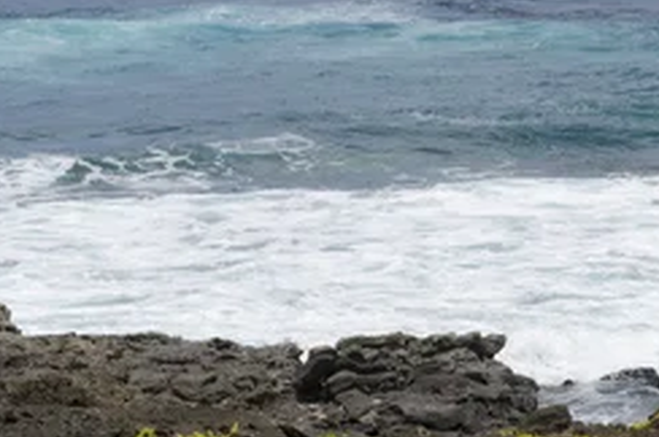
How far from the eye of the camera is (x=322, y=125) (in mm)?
30875

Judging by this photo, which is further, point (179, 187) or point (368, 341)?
point (179, 187)

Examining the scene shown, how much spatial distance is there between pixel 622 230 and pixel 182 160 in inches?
344

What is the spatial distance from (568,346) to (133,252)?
642 centimetres

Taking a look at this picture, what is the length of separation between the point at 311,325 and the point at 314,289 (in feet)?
4.37

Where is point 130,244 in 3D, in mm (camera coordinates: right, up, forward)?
(-2268, -287, 20934)

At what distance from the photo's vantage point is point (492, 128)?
3012 cm

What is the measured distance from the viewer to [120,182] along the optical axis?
2593 centimetres

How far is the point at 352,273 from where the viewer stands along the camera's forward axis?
1908 cm

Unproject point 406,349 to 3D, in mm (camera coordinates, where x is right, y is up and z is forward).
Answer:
(591, -1001, 13837)

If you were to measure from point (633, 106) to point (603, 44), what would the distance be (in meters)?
11.3

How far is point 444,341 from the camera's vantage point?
14062mm

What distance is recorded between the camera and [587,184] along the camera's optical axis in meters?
24.6

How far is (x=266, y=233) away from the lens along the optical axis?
21.4 m

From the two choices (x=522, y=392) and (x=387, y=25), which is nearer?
(x=522, y=392)

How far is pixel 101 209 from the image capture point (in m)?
23.4

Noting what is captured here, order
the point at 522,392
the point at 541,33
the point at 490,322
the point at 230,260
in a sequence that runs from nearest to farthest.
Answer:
1. the point at 522,392
2. the point at 490,322
3. the point at 230,260
4. the point at 541,33

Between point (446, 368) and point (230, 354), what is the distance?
1.82 m

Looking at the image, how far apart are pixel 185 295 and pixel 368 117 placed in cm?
1379

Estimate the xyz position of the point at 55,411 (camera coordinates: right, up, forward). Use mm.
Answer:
(-1596, -1124, 10774)

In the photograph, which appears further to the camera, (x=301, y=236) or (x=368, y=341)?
(x=301, y=236)

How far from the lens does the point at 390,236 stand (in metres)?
21.1

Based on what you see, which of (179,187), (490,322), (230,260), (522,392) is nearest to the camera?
(522,392)
